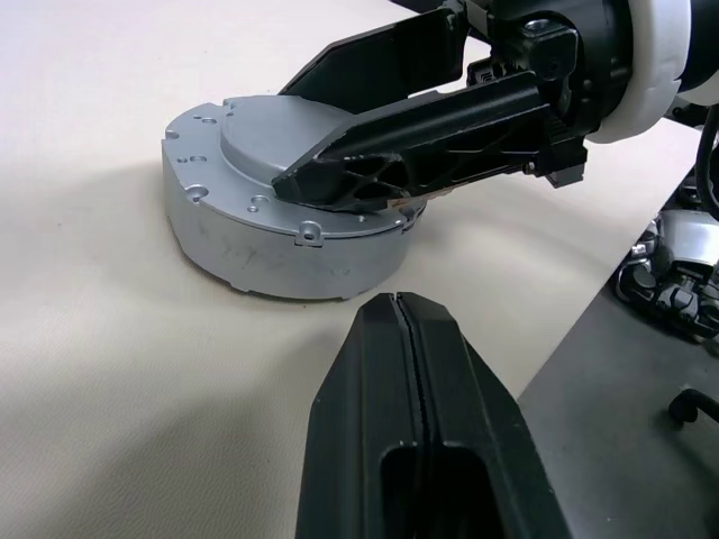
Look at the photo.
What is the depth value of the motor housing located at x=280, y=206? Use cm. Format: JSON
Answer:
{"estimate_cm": 12.1}
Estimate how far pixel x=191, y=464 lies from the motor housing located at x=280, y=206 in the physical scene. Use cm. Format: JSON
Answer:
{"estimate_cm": 6.8}
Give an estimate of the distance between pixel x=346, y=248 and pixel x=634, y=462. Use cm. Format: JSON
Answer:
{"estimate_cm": 96.0}
